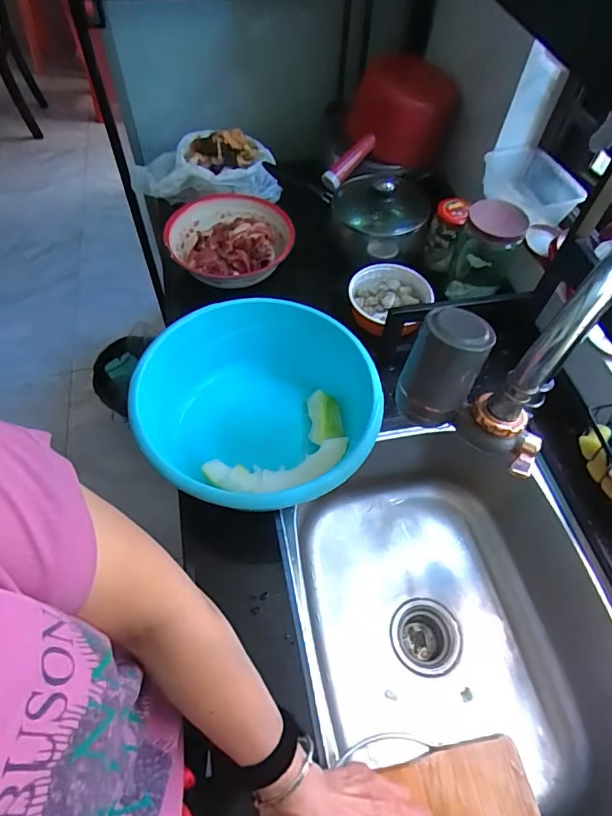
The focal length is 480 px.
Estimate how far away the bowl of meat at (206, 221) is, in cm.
87.7
